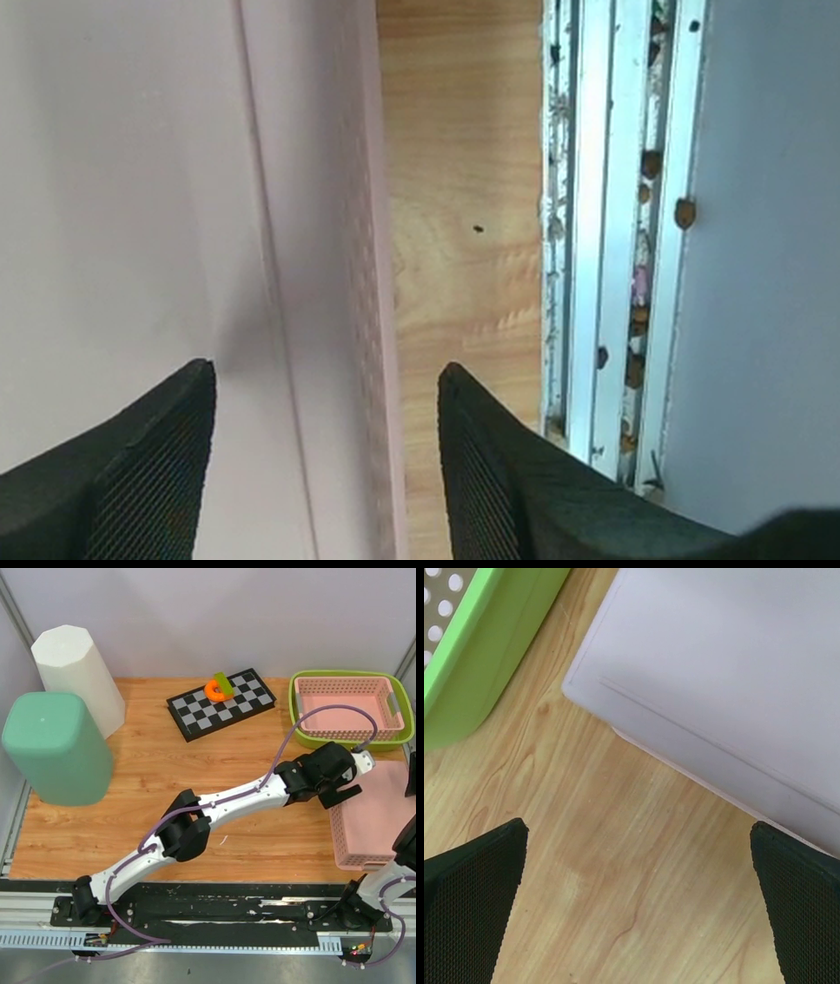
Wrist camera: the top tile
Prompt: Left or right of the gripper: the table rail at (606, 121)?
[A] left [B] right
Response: [B]

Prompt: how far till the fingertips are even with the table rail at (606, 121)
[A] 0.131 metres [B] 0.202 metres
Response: [A]

